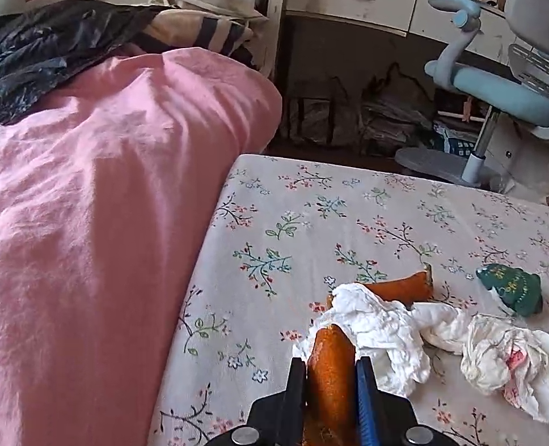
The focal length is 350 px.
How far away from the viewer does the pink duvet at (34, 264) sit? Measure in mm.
178 millimeters
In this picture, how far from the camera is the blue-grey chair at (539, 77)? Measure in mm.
608 millimeters
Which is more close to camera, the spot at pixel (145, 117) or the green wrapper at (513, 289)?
the green wrapper at (513, 289)
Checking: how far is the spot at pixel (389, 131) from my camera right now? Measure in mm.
1406 millimeters
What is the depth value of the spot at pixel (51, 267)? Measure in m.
0.184 meters
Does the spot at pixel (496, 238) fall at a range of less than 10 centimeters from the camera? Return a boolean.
false
